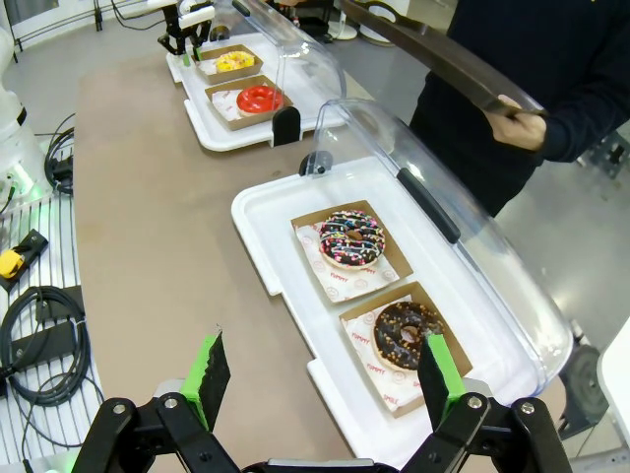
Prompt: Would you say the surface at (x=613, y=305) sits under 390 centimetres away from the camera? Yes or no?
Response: yes

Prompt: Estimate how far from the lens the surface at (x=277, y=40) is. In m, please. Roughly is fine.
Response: 0.53 metres

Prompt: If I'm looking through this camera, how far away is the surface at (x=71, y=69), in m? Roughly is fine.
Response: 2.21 metres

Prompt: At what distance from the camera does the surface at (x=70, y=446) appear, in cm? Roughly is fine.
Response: 42 centimetres

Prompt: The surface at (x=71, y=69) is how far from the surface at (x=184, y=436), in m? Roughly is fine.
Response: 3.29 metres

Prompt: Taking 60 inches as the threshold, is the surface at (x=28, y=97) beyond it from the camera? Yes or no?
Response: yes

